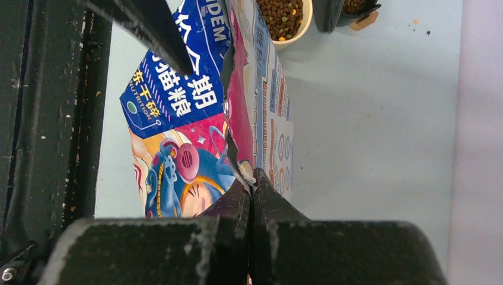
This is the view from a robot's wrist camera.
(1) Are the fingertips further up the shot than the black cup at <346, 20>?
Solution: No.
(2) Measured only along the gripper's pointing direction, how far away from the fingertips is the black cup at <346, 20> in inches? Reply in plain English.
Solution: Something like 14.1 in.
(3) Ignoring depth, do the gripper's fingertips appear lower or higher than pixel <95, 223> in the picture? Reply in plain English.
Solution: The gripper's fingertips are higher in the picture.
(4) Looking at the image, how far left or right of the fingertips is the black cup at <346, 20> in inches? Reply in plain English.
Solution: My estimate is 6.3 in right.
